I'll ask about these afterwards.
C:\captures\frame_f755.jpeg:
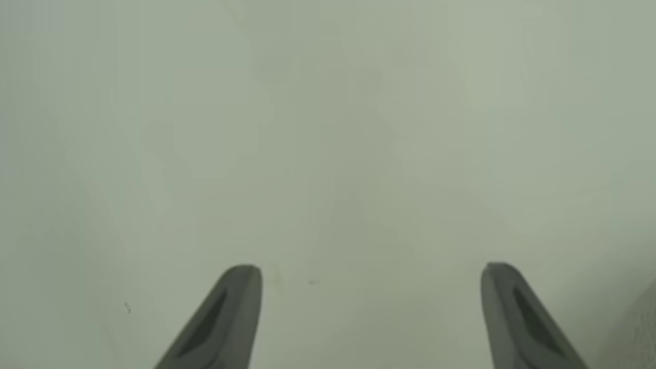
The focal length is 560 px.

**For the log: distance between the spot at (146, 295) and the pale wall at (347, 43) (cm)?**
Roughly 27.1 cm

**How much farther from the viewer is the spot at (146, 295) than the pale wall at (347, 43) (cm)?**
Roughly 13.9 cm

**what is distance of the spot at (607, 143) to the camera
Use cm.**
Roughly 30.8 cm

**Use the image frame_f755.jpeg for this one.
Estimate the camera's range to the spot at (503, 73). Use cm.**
Roughly 30.7 cm

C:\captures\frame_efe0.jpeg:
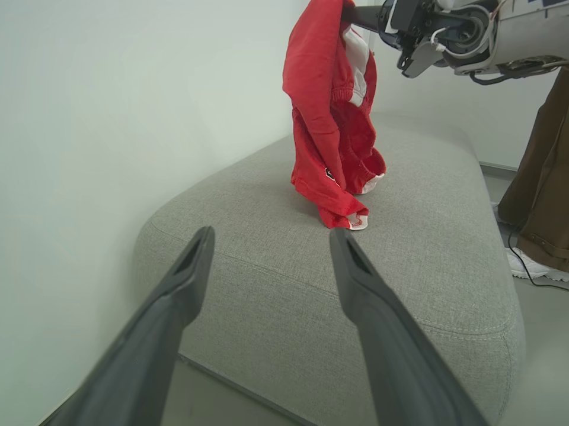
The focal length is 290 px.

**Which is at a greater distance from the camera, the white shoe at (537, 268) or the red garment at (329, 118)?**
The white shoe

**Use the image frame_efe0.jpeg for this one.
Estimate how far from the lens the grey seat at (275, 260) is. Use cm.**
Roughly 36.8 cm

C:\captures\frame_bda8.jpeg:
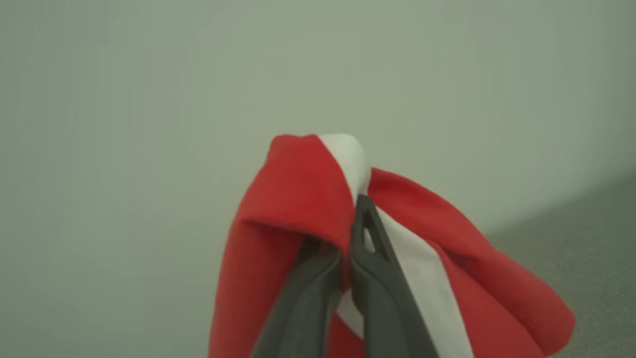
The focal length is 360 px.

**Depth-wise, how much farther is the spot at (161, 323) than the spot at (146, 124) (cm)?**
Roughly 10.6 cm

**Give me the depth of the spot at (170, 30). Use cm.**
Roughly 32.3 cm

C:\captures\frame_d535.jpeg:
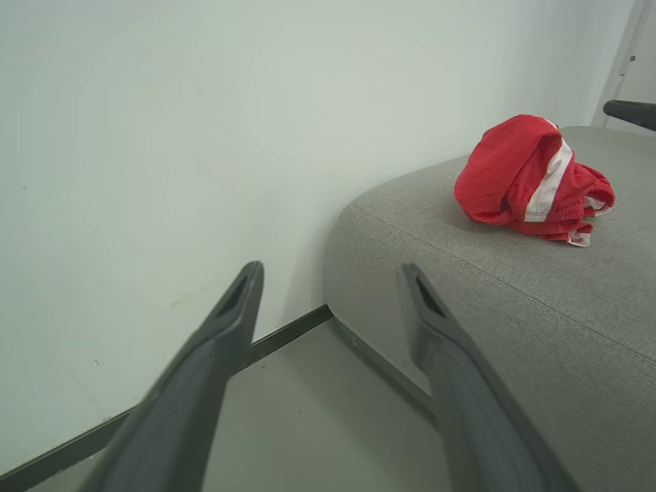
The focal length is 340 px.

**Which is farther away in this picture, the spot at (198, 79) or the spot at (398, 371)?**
The spot at (398, 371)

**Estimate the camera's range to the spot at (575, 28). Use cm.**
Roughly 93.1 cm

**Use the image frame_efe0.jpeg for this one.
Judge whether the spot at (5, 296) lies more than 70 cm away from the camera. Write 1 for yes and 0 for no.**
0

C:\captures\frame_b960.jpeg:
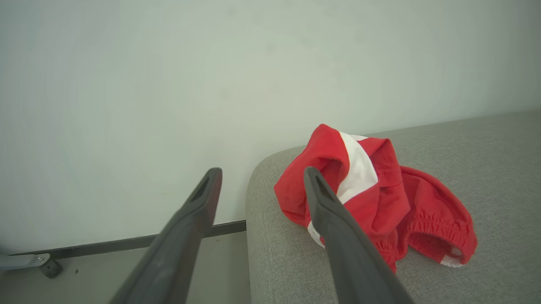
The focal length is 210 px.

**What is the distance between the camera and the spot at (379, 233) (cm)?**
Roughly 16.6 cm

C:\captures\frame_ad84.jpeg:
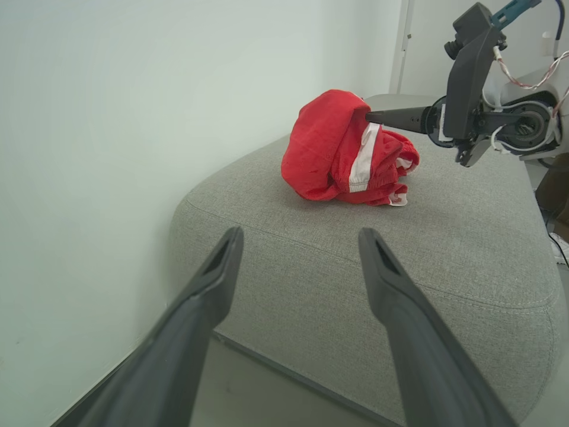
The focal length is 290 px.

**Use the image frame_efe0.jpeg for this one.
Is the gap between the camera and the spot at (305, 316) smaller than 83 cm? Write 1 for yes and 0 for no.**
1

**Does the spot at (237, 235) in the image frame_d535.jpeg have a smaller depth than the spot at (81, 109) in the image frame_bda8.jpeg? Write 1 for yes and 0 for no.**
0

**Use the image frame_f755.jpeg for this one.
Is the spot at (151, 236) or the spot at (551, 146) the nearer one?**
The spot at (551, 146)

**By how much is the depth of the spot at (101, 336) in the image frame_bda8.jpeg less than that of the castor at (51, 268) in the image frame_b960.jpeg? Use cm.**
14.9 cm

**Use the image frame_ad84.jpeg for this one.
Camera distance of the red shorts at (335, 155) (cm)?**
Roughly 34.2 cm

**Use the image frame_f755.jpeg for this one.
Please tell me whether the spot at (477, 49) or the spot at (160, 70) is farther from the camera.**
The spot at (160, 70)

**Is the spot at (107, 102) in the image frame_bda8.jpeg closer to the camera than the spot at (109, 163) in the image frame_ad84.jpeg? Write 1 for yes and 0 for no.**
1

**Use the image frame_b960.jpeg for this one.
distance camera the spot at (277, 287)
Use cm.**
Roughly 23.3 cm

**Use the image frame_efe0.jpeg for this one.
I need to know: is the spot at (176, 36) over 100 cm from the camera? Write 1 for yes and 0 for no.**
0

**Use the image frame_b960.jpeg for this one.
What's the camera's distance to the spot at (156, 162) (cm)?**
Roughly 51.4 cm

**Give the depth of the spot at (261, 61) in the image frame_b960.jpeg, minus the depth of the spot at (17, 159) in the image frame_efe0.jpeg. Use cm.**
10.2 cm

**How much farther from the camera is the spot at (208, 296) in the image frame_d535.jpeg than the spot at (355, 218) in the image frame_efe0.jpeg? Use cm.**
13.8 cm

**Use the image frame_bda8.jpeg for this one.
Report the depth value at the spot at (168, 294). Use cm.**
Roughly 44.5 cm

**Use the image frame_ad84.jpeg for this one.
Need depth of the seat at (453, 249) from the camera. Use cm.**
Roughly 31.4 cm

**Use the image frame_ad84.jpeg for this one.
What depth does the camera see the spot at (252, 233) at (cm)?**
Roughly 38.8 cm

